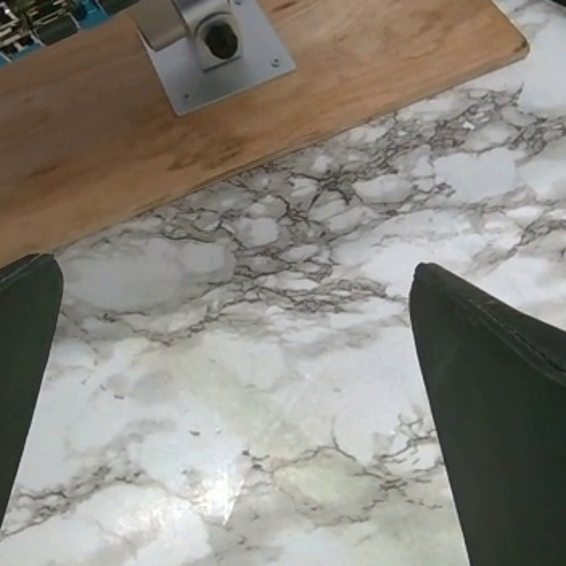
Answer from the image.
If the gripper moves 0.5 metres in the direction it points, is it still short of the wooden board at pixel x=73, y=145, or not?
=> No
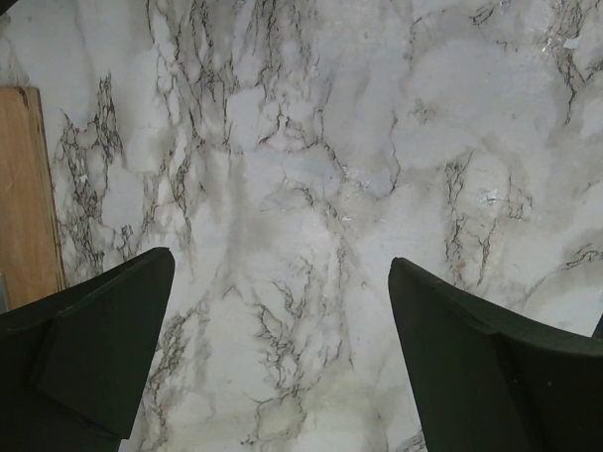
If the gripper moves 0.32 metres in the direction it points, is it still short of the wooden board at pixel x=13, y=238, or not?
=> No
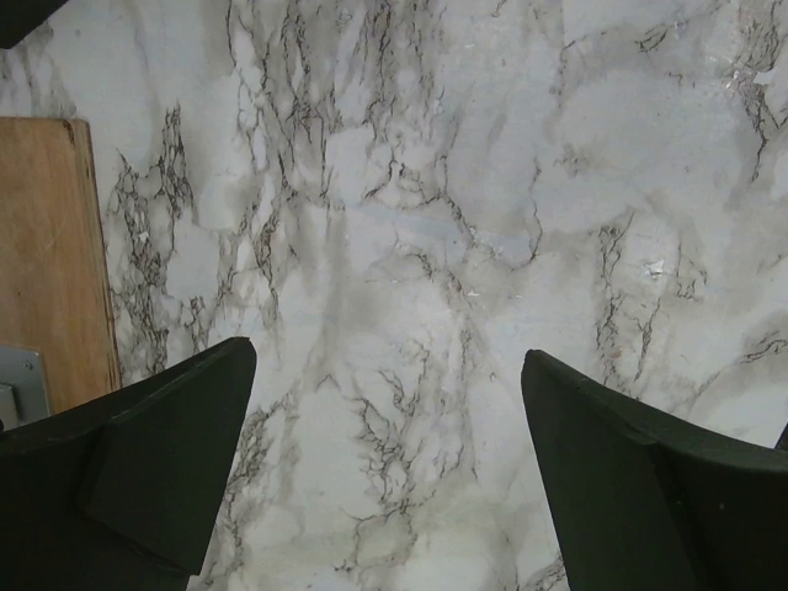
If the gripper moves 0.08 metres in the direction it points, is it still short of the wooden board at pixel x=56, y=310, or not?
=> Yes
